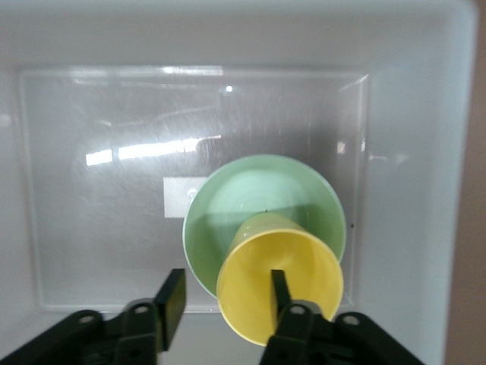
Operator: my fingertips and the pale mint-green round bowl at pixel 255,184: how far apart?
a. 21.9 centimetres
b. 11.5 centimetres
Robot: b
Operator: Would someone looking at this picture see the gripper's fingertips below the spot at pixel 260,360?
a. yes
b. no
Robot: b
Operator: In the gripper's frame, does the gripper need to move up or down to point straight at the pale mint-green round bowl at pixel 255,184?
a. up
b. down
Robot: a
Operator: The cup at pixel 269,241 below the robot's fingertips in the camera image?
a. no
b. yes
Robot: a
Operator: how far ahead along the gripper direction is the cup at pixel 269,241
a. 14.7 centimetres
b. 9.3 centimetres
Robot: b
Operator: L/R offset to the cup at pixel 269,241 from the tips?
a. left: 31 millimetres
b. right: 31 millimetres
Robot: b
